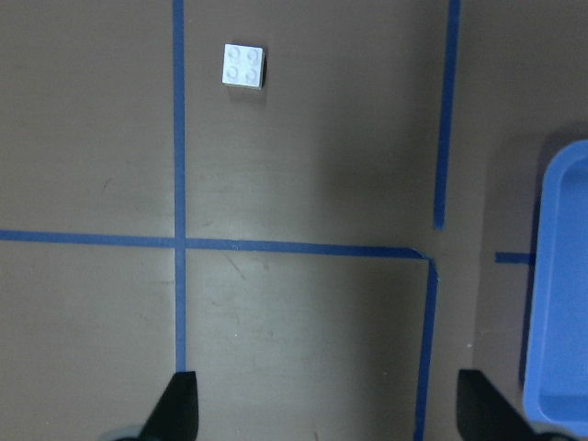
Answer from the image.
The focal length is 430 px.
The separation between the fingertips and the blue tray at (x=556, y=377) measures 36.3 cm.
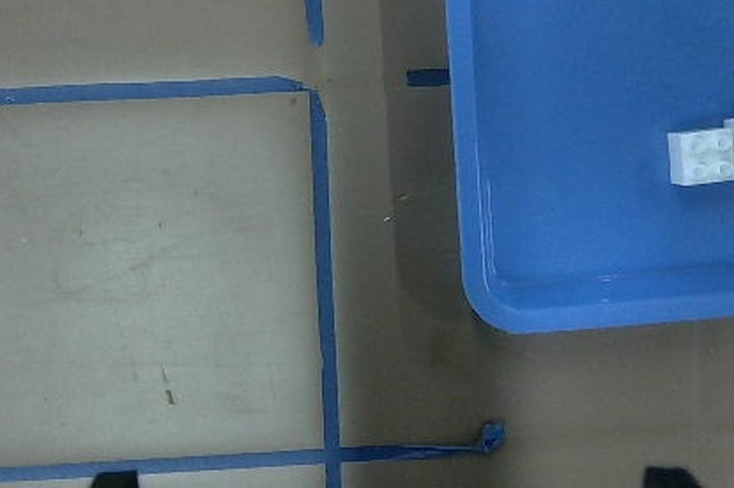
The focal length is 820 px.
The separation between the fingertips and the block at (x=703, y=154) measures 40.7 cm.
